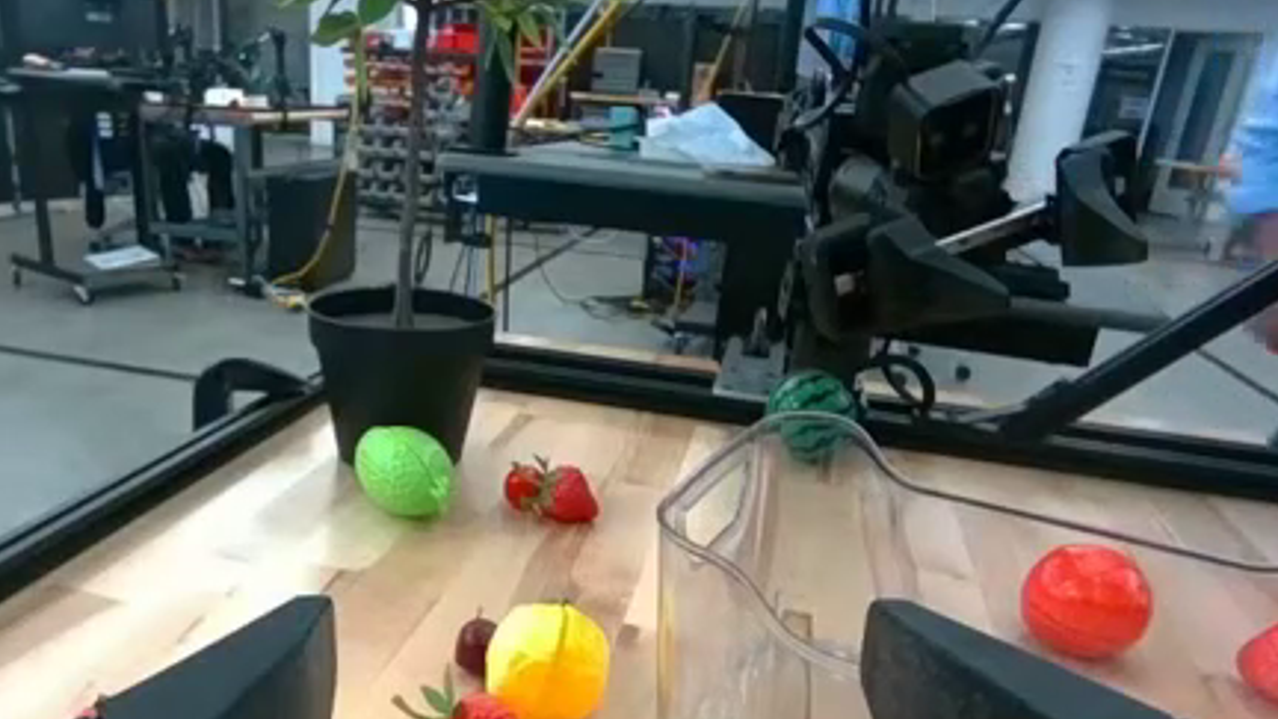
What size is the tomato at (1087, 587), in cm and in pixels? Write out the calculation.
Physical size ≈ 5.5 cm
Edge pixels: (1087, 545), (1087, 658)
Size in the image = 658 - 545 = 113 px
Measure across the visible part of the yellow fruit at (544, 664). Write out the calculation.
Physical size ≈ 4.8 cm
Edge pixels: (486, 664), (607, 664)
Size in the image = 607 - 486 = 121 px
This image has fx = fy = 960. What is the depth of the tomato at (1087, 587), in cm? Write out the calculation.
Depth = focal length · physical size / size in the image = 960 · 5.5 / 113 = 46.7 cm
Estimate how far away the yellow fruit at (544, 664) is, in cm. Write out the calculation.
Depth = focal length · physical size / size in the image = 960 · 4.8 / 121 = 38.1 cm
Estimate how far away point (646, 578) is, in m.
0.501
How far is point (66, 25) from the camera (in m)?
4.456
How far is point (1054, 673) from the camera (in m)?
0.084
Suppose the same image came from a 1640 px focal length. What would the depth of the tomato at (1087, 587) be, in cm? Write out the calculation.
Depth = focal length · physical size / size in the image = 1640 · 5.5 / 113 = 79.8 cm
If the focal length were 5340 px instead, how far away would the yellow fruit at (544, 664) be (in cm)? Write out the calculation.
Depth = focal length · physical size / size in the image = 5340 · 4.8 / 121 = 211.8 cm
